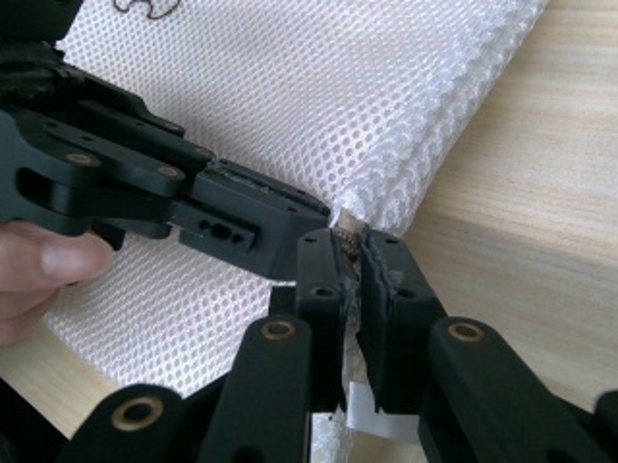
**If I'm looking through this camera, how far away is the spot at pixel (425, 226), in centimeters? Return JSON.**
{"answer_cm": 14.3}

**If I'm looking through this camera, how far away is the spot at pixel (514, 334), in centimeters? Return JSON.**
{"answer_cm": 12.6}

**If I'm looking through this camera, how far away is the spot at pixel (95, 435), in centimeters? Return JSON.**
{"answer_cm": 4.9}

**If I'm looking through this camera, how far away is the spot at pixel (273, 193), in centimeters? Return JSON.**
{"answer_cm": 13.0}

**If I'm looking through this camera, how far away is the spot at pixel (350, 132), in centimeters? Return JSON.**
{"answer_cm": 15.3}

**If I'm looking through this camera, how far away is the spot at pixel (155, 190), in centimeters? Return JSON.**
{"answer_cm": 11.7}

